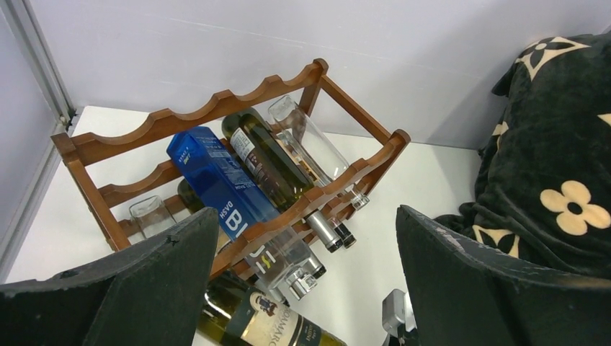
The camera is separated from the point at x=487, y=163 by 83 cm.
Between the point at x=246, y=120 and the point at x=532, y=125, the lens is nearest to the point at x=246, y=120.
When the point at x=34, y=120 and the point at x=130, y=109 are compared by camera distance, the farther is the point at x=130, y=109.
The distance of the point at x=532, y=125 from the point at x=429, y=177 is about 28 cm.
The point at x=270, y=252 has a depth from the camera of 41 cm.
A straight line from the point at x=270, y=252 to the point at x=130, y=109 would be 55 cm long.
